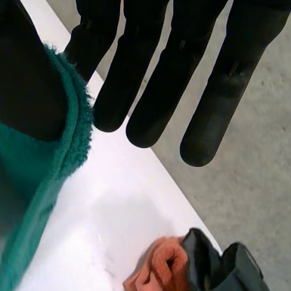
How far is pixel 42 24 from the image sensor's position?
59.3 cm

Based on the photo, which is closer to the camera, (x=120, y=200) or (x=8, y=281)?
(x=8, y=281)

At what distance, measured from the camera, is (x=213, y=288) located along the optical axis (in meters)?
0.275

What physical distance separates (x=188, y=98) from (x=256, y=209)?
27.9 cm

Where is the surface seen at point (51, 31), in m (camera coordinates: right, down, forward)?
(-0.197, -0.239, 0.607)

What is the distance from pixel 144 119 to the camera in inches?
5.30

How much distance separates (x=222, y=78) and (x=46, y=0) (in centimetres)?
68.8

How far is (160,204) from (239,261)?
215 millimetres

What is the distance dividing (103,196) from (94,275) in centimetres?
11.6

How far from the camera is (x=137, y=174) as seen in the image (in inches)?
21.17

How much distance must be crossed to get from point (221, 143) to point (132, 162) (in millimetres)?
213

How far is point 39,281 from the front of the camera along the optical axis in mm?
244

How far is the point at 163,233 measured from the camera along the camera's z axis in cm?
49.4

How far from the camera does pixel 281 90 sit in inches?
23.63

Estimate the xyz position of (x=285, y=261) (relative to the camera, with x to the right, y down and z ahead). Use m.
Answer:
(0.300, 0.253, 0.679)

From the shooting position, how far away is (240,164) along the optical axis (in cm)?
65.5

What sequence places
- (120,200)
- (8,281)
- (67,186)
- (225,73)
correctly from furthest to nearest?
(120,200), (67,186), (8,281), (225,73)

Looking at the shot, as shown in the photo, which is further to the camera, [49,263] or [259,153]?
[259,153]

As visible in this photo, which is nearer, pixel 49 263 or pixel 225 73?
pixel 225 73

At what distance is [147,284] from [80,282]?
0.237 ft

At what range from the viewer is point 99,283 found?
0.305 m

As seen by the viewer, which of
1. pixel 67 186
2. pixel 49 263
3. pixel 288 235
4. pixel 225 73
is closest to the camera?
pixel 225 73

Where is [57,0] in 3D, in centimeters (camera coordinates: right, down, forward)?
(-20.2, -33.5, 67.4)
